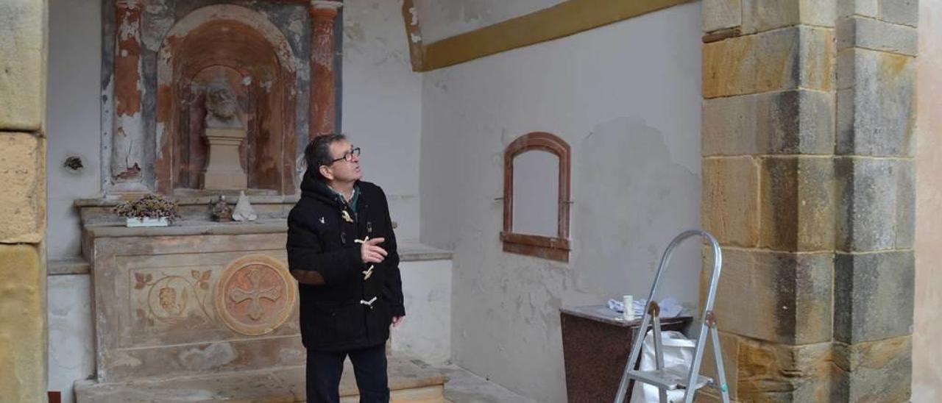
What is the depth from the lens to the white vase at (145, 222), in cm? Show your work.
Edge pixels: (125, 222), (170, 222)
Physical span across the line of sight: about 30.3 cm
Span in pixels = 170 - 125 = 45 px
Focal length: about 900 px
Depth = focal length * physical span / span in pixels = 900 * 30.3 / 45 = 606.0 cm
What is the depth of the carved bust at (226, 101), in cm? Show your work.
Edge pixels: (219, 80), (219, 128)
Physical span across the line of sight: about 39.0 cm
Span in pixels = 128 - 80 = 48 px
Depth = focal length * physical span / span in pixels = 900 * 39.0 / 48 = 731.2 cm
